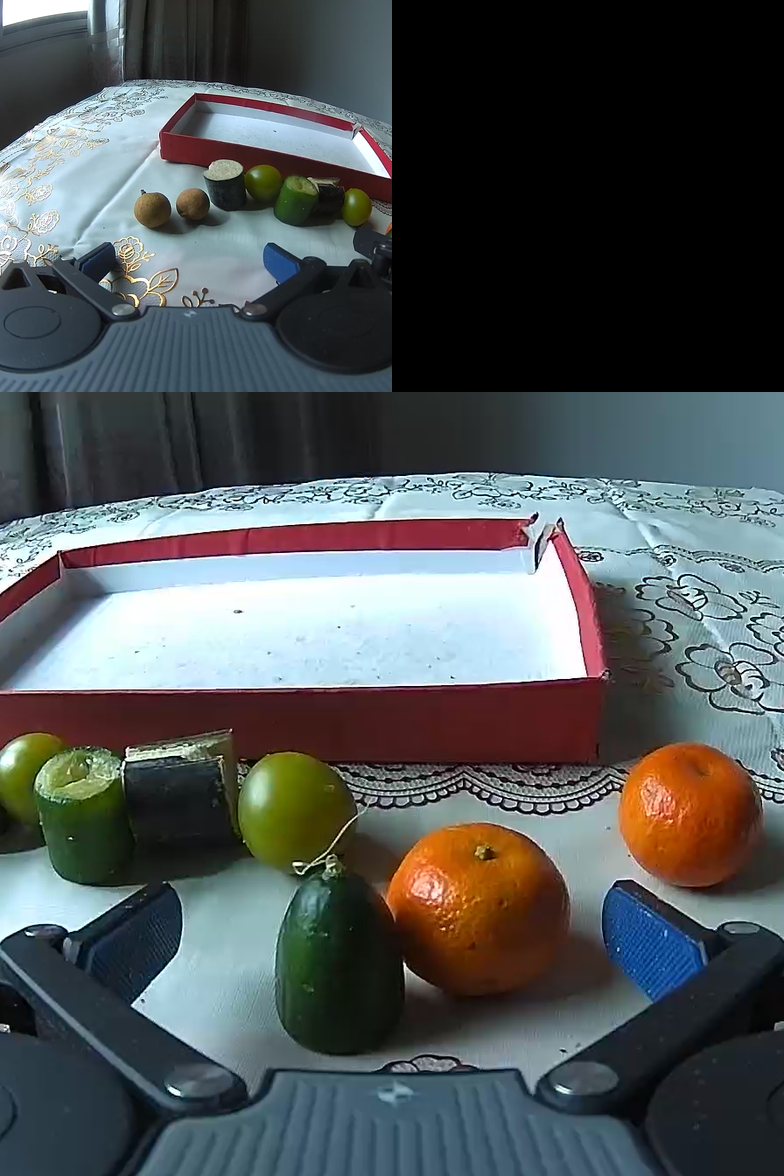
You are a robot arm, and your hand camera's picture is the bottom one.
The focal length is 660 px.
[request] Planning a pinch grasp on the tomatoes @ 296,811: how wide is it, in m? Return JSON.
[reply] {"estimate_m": 0.032}
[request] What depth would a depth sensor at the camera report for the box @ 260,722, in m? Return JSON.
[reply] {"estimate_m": 0.223}
